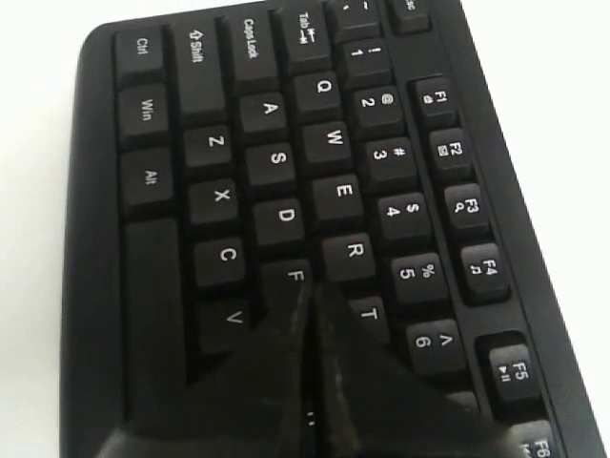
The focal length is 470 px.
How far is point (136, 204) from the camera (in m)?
0.148
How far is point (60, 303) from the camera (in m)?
0.153
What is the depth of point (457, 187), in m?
0.146
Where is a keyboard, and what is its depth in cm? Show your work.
Position in the image: (308, 140)
Edges: (67, 229), (532, 229)
Apparent span = 532 - 67 = 465 px
Real span ~ 14.6 cm
Distance = focal length * real span / apparent span = 470 * 14.6 / 465 = 14.8 cm
